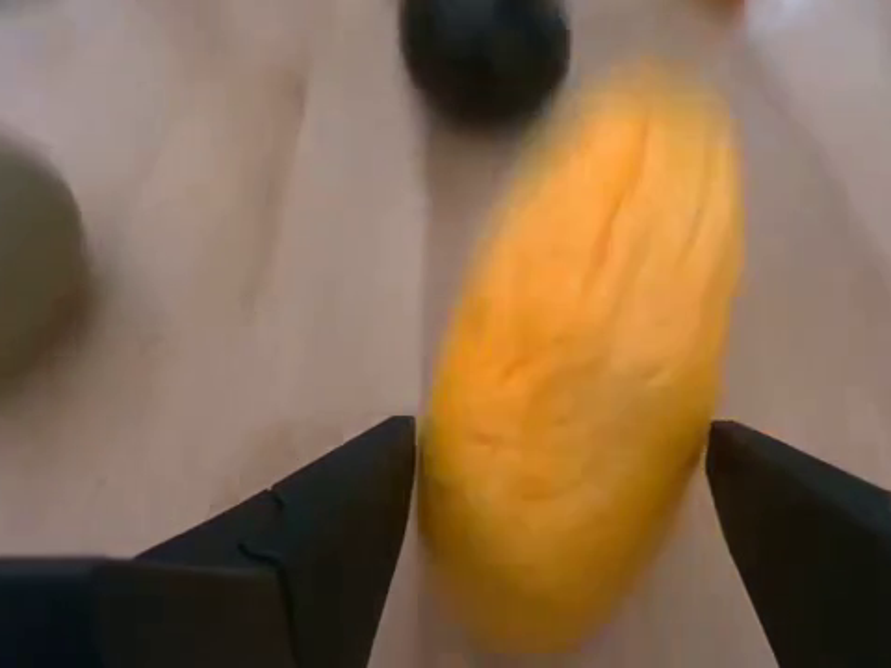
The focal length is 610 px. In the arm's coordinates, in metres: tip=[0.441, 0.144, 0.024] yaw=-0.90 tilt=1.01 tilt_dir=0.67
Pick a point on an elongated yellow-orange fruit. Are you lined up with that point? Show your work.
Elongated yellow-orange fruit: pixel (578, 373)
Spot straight below the gripper: (576, 440)
Offset right in the image ≈ 0.000 m
Offset up in the image ≈ 0.005 m
Image right, in the arm's axes = (cos(yaw), sin(yaw)) = (cos(-0.90), sin(-0.90)) = (0.622, -0.783)
Image up, in the arm's axes = (-sin(yaw), cos(yaw)) = (0.783, 0.622)
Move = offset right × image right + offset up × image up = 0.000 × (0.622, -0.783) + 0.005 × (0.783, 0.622) = (0.004, 0.003) m
Goal = tip + move = (0.441, 0.144) + (0.004, 0.003) = (0.445, 0.147) m
Length of the move = √(0.004² + 0.003²) = 0.005 m
Lined up (within 0.02 m)? 0.005 < 0.02, so yes
